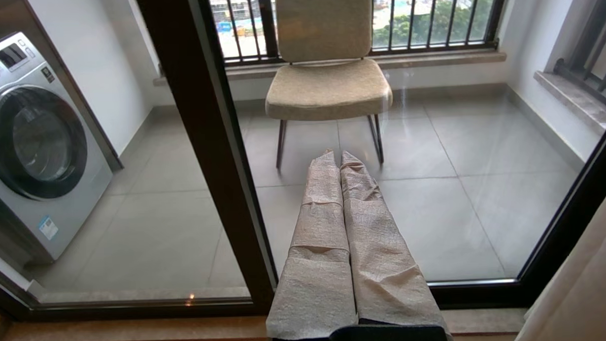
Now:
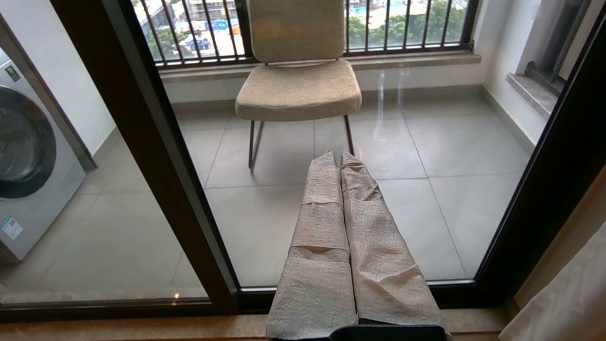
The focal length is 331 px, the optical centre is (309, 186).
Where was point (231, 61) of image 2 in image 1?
[254, 61]
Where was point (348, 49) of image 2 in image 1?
[372, 48]
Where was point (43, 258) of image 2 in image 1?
[79, 257]
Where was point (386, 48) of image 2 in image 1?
[410, 47]
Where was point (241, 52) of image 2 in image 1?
[263, 52]
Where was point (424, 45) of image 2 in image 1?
[447, 43]
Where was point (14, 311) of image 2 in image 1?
[53, 306]
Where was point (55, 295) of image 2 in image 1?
[90, 292]
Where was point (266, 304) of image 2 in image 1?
hidden
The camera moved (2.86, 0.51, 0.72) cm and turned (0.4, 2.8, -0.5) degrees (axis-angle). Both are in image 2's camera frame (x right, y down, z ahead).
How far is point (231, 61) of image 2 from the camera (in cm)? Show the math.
In image 1: (254, 61)
Lens distortion: small
With the camera's turn undone = (254, 61) rotated by (-0.4, -2.8, 0.5) degrees = (238, 62)
Disparity in x = 238 - 231 = 7 px, too small to triangulate
Estimated depth ~ 185.3 cm
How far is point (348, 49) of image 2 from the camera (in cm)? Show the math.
In image 1: (372, 48)
Lens distortion: small
With the camera's turn undone = (372, 48) rotated by (-0.4, -2.8, 0.5) degrees = (356, 52)
Disparity in x = 356 - 348 = 8 px, too small to triangulate
Estimated depth ~ 181.4 cm
